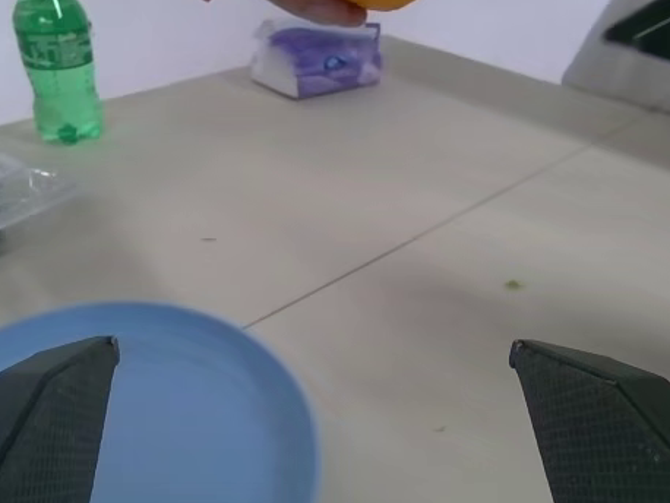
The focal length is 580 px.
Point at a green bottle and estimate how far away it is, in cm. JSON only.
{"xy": [54, 60], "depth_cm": 50.3}
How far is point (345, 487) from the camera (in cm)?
25.2
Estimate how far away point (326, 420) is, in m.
0.28
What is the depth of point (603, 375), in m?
0.08
